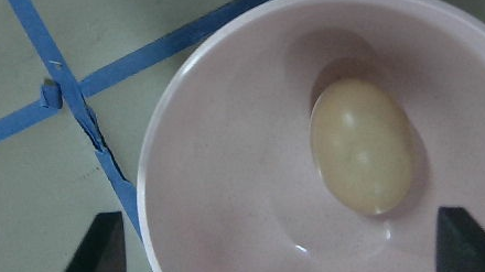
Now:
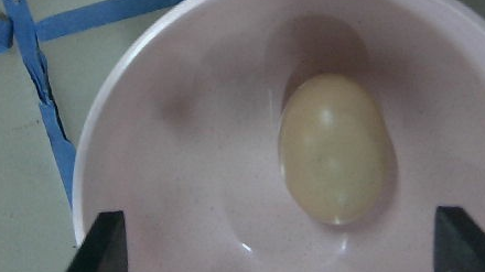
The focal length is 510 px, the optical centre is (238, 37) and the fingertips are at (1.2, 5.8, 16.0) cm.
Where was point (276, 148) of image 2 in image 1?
[311, 154]
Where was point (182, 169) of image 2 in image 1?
[231, 188]
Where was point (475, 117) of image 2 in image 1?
[483, 95]
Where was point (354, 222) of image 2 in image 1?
[394, 209]
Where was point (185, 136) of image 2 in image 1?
[228, 158]
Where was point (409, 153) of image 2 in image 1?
[433, 135]
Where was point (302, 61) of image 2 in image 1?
[320, 70]
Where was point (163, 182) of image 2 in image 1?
[218, 203]
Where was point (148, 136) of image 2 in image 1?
[196, 164]
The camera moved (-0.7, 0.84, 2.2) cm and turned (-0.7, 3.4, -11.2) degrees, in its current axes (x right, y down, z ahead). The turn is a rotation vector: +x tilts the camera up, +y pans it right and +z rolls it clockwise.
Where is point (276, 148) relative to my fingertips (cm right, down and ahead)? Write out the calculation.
In image 1: (311, 154)
Lens distortion: small
Without the rotation = (311, 154) rotated by (0.7, -3.4, 11.2) degrees = (257, 156)
Shift in x = 257 − 276 = -19 px
Pixels from centre = 257 − 238 = 19 px
Depth = (focal length × move right − pixels from centre × move ahead) / shift = (510 × (-0.7) − 19 × 2.2) / (-19) = (-357 − 41.8) / (-19) = -398.8 / (-19) = 21.0 cm
Right of the camera = (x − centre x) × depth / focal length = (276 − 238) × 21.0 / 510 = 1.6 cm
Down from the camera = (y − centre y) × depth / focal length = (148 − 37) × 21.0 / 510 = 4.6 cm
From the fingertips = (right, down, depth) − fingertips = (1.6, 4.6, 21.0) − (1.2, 5.8, 16.0) = (0.4, -1.2, 5.0) cm
Between the fingers? no
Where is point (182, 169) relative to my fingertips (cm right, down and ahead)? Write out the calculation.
In image 1: (231, 188)
Lens distortion: small
Without the rotation = (231, 188) rotated by (0.7, -3.4, 11.2) degrees = (172, 175)
Shift in x = 172 − 182 = -10 px
Pixels from centre = 172 − 238 = -66 px
Depth = (focal length × move right − pixels from centre × move ahead) / shift = (510 × (-0.7) − (-66) × 2.2) / (-10) = (-357 − (-145.2)) / (-10) = -211.8 / (-10) = 21.2 cm
Right of the camera = (x − centre x) × depth / focal length = (182 − 238) × 21.2 / 510 = -2.3 cm
Down from the camera = (y − centre y) × depth / focal length = (169 − 37) × 21.2 / 510 = 5.5 cm
From the fingertips = (right, down, depth) − fingertips = (-2.3, 5.5, 21.2) − (1.2, 5.8, 16.0) = (-3.5, -0.3, 5.2) cm
Between the fingers? no
